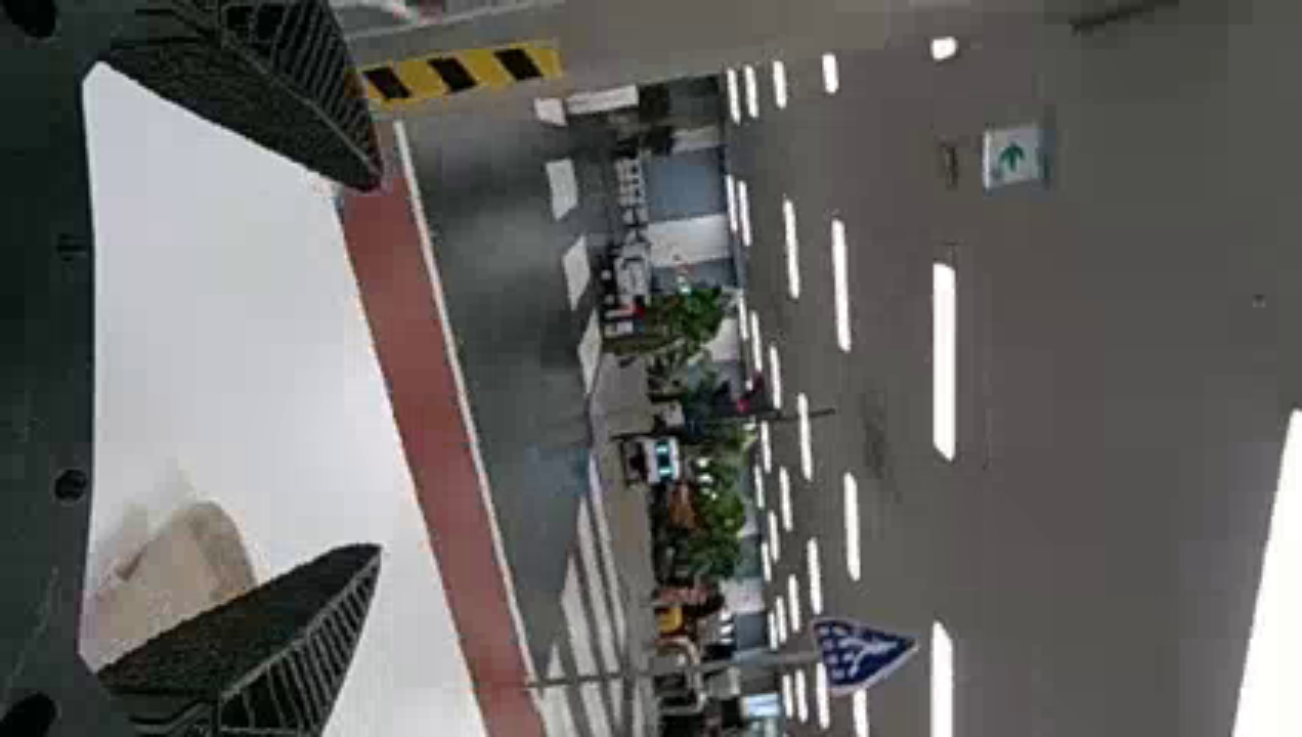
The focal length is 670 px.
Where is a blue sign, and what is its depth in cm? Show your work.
Location: (861, 652)
Opposite edges: (824, 659), (904, 635)
Apparent size = sqrt((904 - 824)**2 + (659 - 635)**2) = 84 px
Physical size ~ 43.6 cm
Depth = focal length * physical size / apparent size = 670 * 43.6 / 84 = 347.8 cm
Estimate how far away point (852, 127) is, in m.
5.55
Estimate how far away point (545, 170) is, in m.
6.24
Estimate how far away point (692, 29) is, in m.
1.82
